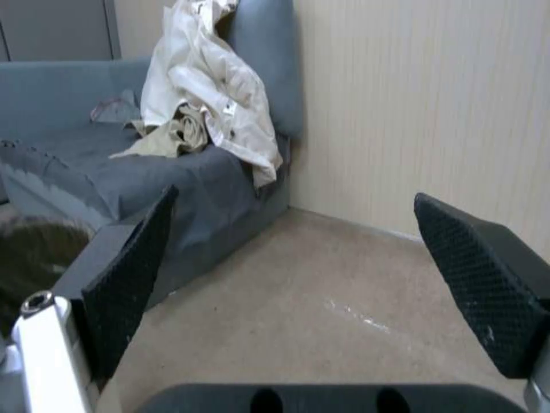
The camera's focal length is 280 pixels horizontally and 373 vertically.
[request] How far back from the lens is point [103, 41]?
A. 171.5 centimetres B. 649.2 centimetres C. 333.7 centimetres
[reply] A
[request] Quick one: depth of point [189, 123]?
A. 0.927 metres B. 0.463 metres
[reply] A
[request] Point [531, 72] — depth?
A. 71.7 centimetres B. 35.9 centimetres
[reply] A
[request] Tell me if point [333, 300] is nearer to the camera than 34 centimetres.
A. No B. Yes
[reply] A
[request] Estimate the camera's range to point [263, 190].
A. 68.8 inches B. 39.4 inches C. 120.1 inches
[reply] B
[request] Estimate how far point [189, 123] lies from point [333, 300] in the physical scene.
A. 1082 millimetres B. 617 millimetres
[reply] B
